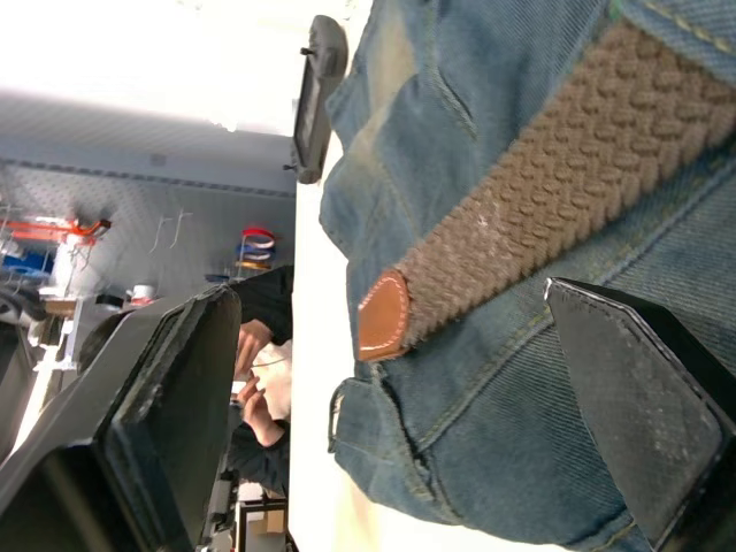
If you stretched a string from the spot at pixel (166,109) straight to the spot at pixel (455,238), how long would it be? Round it. Answer in a sentence.
The 3D distance between the spot at pixel (166,109) and the spot at pixel (455,238) comes to 35 inches.
If I'm looking through this camera, how far away is the spot at pixel (603,18)? Round it. Answer in a sentence.
The spot at pixel (603,18) appears at a camera distance of 4 inches.
please estimate depth for the spot at pixel (366,430)
Round it. Tell me briefly.
The spot at pixel (366,430) sits 10 inches from the camera.
Give me the depth of the spot at pixel (330,27). Round it. Answer in a sentence.
The estimated depth of the spot at pixel (330,27) from the camera is 22 inches.
